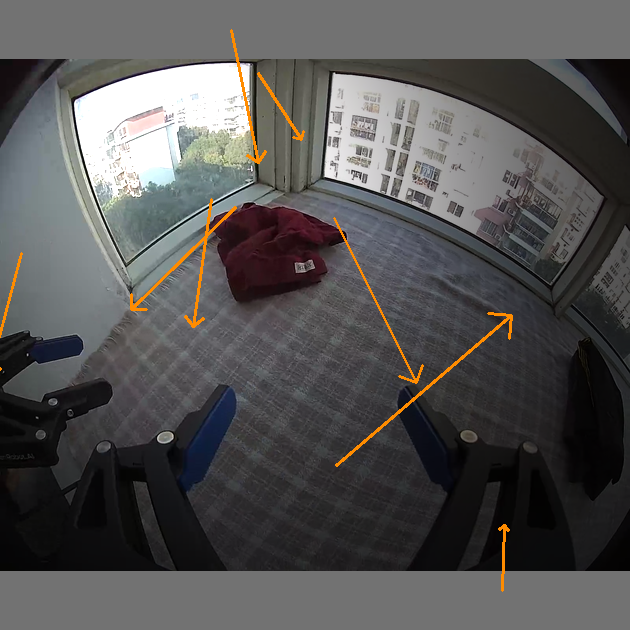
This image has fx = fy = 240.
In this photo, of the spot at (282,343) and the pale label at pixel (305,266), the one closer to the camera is the spot at (282,343).
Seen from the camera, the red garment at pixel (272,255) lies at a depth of 298 millimetres.
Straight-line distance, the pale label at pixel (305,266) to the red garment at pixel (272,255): 46 millimetres.
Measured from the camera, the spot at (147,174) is 253 millimetres away.
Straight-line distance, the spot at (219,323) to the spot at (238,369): 70 millimetres.
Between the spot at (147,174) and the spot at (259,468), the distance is 421 millimetres.
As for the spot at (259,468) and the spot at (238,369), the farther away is the spot at (238,369).
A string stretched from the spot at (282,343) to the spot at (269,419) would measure 89 millimetres.
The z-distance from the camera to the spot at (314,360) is 264 millimetres.
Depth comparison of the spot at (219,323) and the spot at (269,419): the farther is the spot at (219,323).
